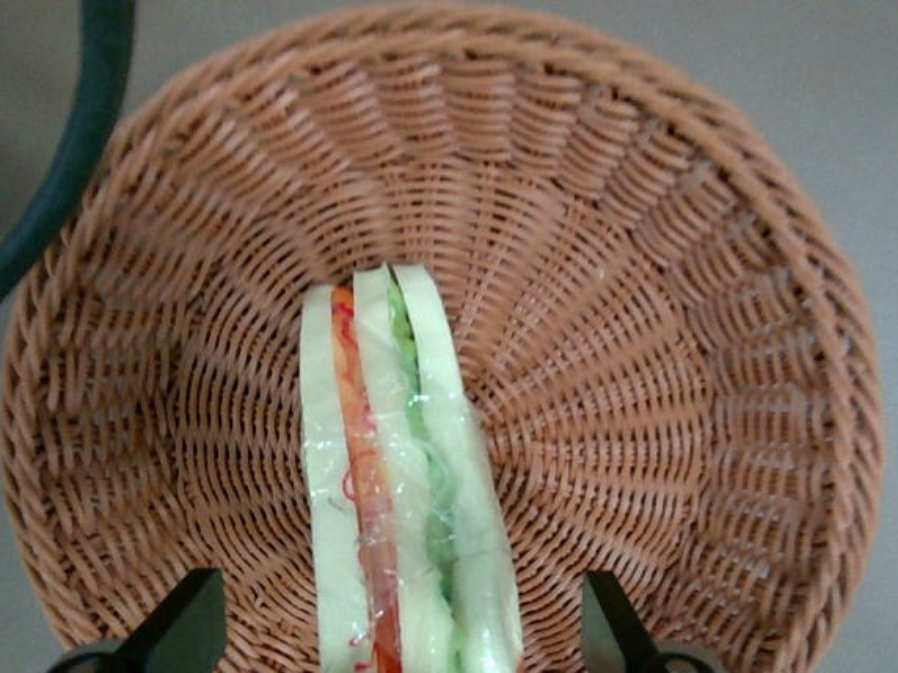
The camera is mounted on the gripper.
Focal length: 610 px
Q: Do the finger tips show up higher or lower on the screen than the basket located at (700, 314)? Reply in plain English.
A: In the photo, the finger tips appear lower than the basket located at (700, 314).
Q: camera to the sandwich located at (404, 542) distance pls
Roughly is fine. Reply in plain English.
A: I'd say 16 cm.
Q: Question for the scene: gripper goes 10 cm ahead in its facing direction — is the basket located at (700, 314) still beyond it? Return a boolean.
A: false
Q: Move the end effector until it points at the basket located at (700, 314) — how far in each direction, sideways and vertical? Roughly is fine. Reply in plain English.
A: 10 cm to the right and 7 cm up in the gripper's frame.
